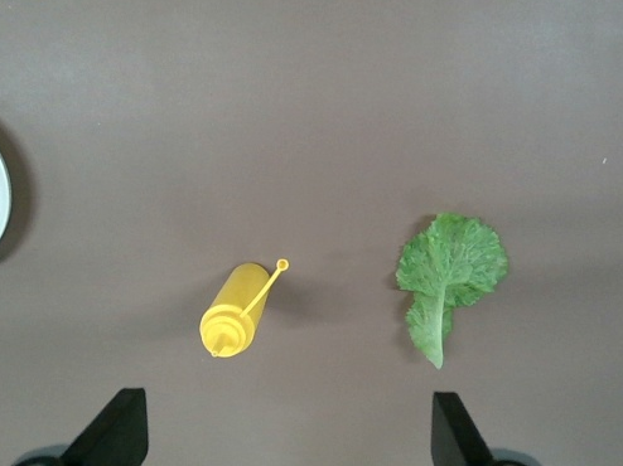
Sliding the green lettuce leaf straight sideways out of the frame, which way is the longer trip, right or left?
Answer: Left
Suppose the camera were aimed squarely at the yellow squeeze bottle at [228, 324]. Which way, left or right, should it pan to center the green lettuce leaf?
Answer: Right
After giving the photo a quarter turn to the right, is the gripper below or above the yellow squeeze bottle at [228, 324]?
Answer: Below
